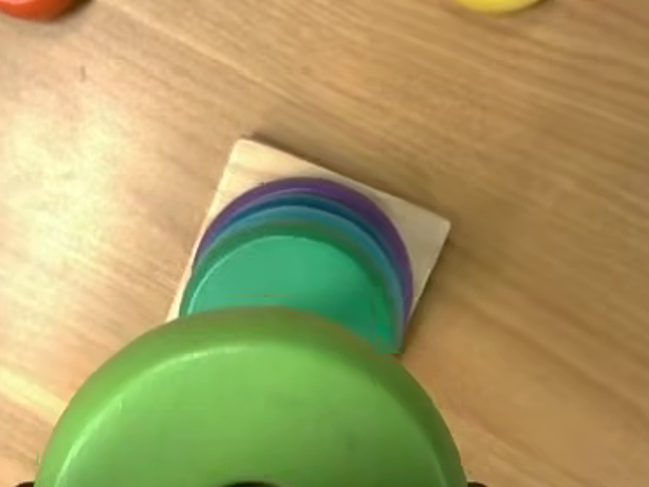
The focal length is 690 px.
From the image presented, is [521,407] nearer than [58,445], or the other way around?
[58,445]

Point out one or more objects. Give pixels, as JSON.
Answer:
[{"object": "light green ring", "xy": [252, 392]}]

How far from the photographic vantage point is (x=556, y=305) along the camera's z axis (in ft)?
0.90

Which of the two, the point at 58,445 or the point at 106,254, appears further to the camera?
the point at 106,254

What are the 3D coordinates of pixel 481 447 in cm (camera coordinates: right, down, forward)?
(6.4, 8.4, 28.4)

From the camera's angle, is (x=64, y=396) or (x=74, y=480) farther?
(x=64, y=396)

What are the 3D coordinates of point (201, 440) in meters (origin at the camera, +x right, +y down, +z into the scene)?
(-0.013, 0.022, 0.073)

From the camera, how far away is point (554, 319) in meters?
0.28

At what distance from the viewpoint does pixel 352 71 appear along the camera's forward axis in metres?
0.26

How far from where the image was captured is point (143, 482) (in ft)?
0.24

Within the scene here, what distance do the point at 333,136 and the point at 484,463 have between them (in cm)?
14.7

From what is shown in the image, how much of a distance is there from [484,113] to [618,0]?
0.06 meters

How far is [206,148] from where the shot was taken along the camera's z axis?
0.873 ft

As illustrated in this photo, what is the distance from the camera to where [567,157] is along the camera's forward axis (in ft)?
0.87

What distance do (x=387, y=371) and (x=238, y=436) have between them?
1.8cm

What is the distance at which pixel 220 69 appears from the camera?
262 millimetres

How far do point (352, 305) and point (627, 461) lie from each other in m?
0.17

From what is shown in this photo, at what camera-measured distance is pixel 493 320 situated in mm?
276
